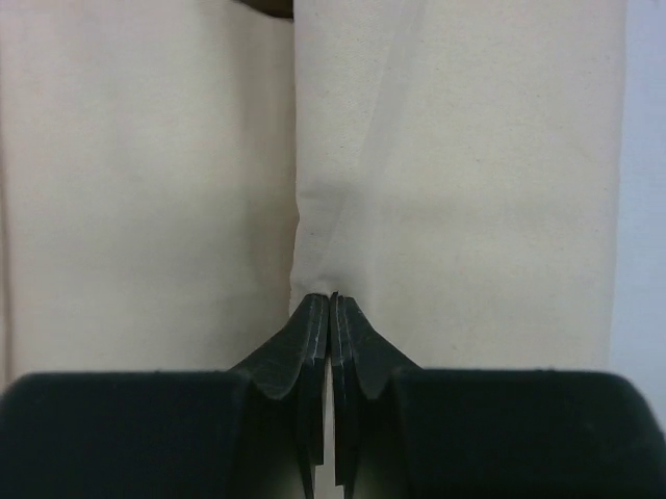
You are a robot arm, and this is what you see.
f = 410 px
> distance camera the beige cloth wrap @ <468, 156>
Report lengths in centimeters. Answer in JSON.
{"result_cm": 19.4}
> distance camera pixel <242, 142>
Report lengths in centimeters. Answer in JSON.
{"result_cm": 18.7}
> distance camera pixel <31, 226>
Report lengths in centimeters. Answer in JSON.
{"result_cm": 15.9}
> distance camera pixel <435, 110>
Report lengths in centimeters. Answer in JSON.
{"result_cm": 19.0}
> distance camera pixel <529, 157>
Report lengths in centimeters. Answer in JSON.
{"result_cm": 20.0}
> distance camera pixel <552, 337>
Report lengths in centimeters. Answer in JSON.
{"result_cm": 20.5}
